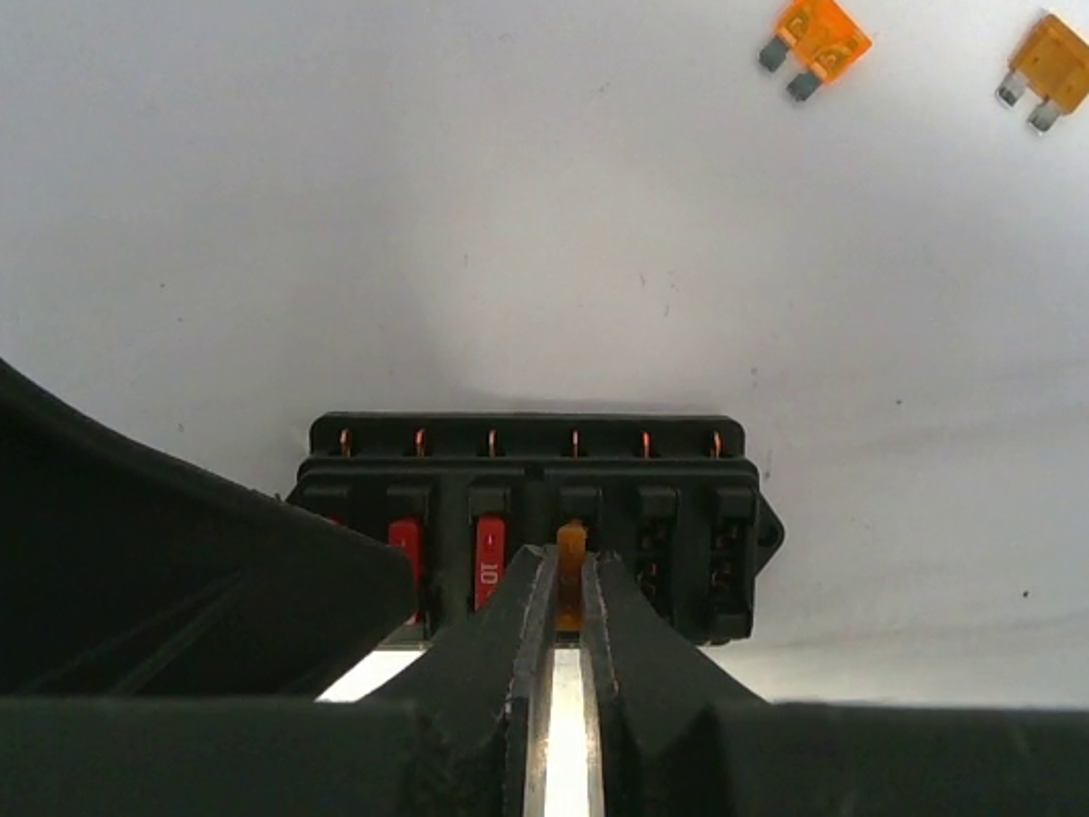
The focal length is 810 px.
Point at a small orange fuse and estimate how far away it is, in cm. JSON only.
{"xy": [815, 29], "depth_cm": 17.3}
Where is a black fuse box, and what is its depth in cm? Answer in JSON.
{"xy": [457, 490], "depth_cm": 16.6}
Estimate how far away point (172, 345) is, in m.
0.176
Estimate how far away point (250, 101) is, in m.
0.169
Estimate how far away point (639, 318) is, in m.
0.182
